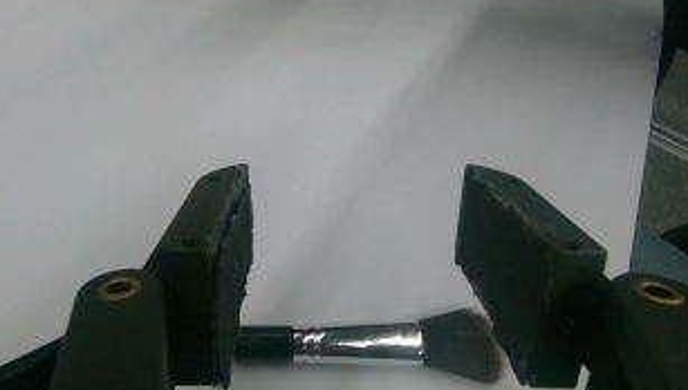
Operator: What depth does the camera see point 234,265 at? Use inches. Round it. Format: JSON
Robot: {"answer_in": 3}
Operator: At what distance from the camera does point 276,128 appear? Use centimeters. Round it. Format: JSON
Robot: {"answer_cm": 23}
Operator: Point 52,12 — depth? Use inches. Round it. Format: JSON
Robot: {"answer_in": 10}
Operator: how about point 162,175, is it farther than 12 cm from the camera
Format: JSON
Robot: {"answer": true}
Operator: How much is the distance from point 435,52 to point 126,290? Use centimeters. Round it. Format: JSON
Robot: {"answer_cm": 25}
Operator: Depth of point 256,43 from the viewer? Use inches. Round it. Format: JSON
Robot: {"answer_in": 10}
